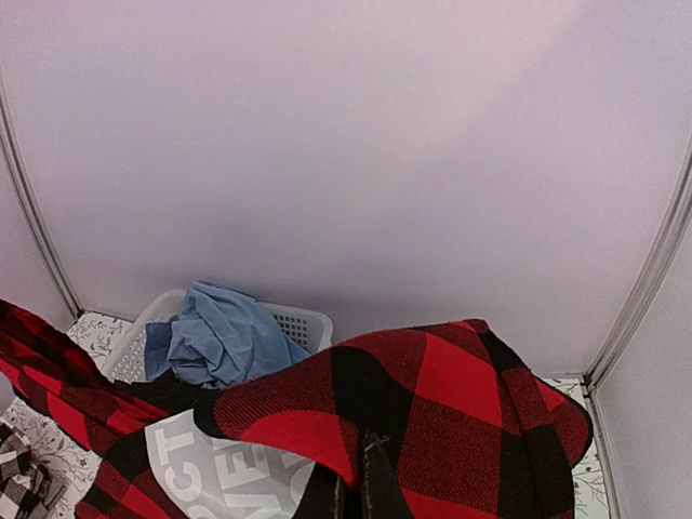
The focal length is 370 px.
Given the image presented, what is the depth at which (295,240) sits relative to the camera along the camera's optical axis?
0.54 meters

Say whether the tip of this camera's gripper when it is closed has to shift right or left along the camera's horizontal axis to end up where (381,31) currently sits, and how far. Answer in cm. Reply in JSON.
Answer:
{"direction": "right", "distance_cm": 3.7}

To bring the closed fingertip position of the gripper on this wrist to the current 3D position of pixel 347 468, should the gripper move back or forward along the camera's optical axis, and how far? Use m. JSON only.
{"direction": "back", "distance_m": 0.020}

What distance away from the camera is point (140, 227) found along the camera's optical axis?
58.4 cm

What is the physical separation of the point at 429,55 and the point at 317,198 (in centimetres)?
23.9

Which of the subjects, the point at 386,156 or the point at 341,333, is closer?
the point at 386,156

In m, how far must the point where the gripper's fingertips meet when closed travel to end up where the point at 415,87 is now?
0.40

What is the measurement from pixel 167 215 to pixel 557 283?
0.64 metres

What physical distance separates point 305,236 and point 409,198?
0.531 feet

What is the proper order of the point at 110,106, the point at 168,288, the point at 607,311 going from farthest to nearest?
the point at 168,288 > the point at 607,311 > the point at 110,106

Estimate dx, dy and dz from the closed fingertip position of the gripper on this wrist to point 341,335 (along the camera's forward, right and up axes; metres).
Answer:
(0.544, -0.013, -0.084)

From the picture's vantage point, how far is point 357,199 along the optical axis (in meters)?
0.49

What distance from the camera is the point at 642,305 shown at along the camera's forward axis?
1.542ft

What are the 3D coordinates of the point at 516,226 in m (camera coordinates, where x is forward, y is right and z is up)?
(0.469, 0.231, 0.043)

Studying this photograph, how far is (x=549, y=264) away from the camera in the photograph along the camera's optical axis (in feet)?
1.61

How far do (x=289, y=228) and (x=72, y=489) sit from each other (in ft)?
1.85

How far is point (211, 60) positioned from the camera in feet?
1.35

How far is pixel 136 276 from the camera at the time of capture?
0.65 meters

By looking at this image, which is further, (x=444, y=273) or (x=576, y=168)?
(x=444, y=273)

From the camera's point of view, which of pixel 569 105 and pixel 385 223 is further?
pixel 385 223

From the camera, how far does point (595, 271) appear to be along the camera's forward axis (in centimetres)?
48.1

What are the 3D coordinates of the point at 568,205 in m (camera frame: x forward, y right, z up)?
(0.437, 0.299, 0.070)

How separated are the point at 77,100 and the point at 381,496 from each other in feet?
2.24

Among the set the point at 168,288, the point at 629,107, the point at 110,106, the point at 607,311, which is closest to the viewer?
the point at 629,107

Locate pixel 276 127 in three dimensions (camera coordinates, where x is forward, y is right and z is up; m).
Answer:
(0.453, -0.093, 0.170)

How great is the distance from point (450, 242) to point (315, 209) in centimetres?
19.4

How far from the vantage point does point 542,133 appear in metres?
0.39
